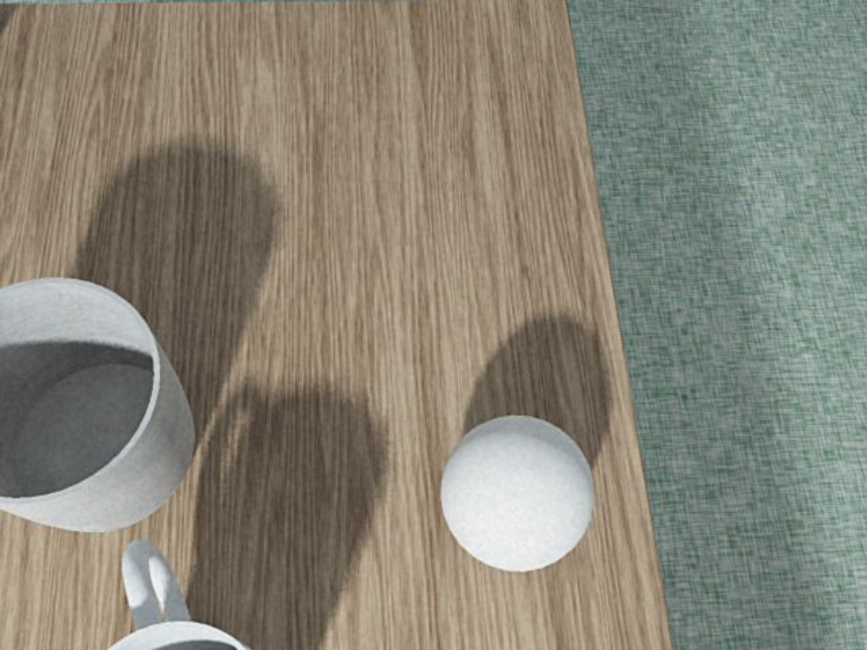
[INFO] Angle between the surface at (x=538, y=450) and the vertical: 69 degrees
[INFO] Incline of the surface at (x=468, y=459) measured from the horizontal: 50 degrees
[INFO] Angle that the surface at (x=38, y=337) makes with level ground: 88 degrees
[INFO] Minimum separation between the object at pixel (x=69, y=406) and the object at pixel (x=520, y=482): 4.8 inches
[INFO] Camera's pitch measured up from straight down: 23 degrees
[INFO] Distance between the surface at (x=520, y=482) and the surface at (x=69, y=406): 9.2 inches
